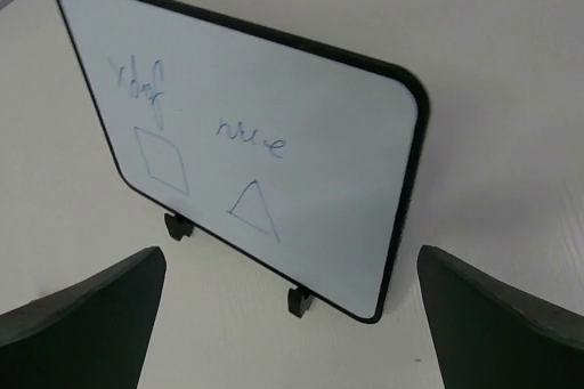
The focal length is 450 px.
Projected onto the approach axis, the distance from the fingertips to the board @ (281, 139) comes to 12.7 cm.
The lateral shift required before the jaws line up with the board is 0.6 cm left.
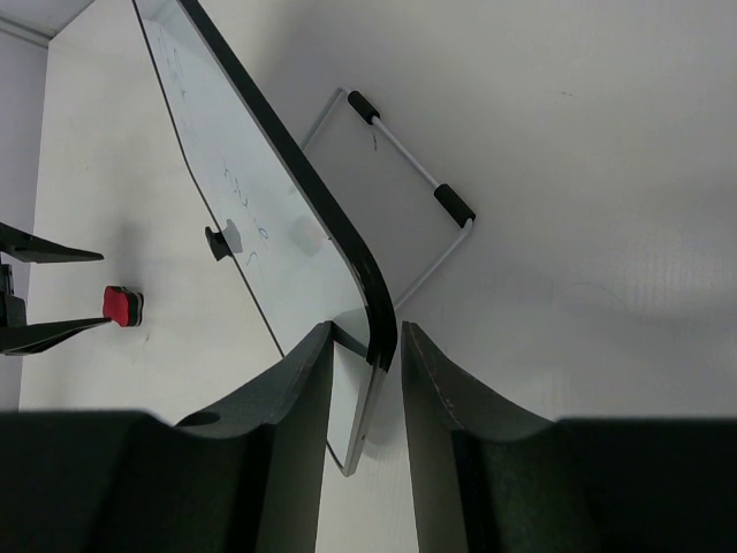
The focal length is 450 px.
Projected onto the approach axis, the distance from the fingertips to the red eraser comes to 21.5 cm.
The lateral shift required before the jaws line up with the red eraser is 27.5 cm left.
